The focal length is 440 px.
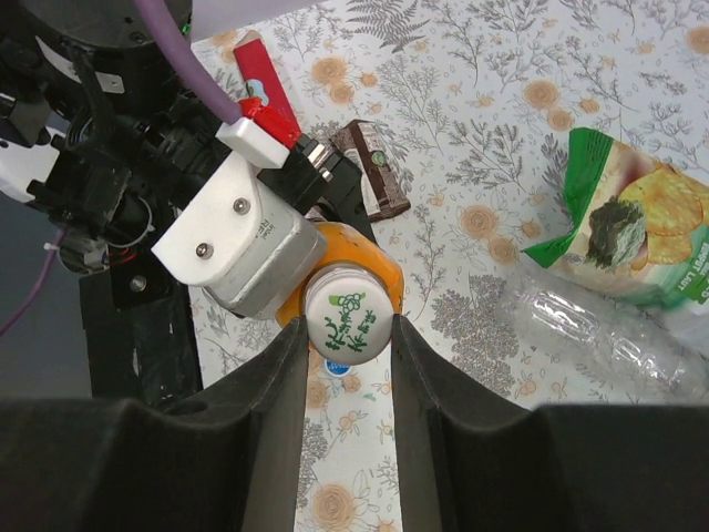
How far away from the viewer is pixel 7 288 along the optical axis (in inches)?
20.77

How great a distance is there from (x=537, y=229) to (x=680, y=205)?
13.3 centimetres

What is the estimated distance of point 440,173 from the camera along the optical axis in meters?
0.50

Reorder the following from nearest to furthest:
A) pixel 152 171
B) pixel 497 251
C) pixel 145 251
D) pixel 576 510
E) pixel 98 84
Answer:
pixel 576 510
pixel 98 84
pixel 152 171
pixel 497 251
pixel 145 251

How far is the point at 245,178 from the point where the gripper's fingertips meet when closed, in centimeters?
6.3

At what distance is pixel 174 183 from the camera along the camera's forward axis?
8.38 inches

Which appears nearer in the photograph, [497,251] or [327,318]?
[327,318]

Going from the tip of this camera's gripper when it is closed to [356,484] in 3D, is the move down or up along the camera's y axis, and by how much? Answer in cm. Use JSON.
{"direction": "down", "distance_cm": 18.7}

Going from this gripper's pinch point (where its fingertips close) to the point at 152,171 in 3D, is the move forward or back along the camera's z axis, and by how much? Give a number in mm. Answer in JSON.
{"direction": "forward", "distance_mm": 64}

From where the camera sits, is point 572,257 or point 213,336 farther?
point 213,336

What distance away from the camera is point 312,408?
8.4 cm

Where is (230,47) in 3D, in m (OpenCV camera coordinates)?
(-0.171, -0.308, 0.596)

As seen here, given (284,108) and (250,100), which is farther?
(284,108)

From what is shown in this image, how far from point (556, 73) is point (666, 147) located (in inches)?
5.92

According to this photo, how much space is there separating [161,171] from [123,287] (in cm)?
34.8

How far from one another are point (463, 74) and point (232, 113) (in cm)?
48.3

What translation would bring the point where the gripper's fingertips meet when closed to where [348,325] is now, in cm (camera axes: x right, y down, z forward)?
(-0.1, -0.2, -0.9)

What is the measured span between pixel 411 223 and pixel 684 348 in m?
0.29

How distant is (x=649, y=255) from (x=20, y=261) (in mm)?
681

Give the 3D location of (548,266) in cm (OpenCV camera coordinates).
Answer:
(17.3, -0.4, 38.7)

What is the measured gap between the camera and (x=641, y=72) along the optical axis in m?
0.51

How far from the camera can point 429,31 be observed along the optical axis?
1.845 feet

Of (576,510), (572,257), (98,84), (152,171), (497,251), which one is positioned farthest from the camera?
(497,251)

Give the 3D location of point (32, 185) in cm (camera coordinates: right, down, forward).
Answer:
(-28.0, -7.4, 37.4)

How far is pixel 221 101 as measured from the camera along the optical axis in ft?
0.41

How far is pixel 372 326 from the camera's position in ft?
0.46

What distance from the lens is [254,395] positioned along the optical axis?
0.08 metres
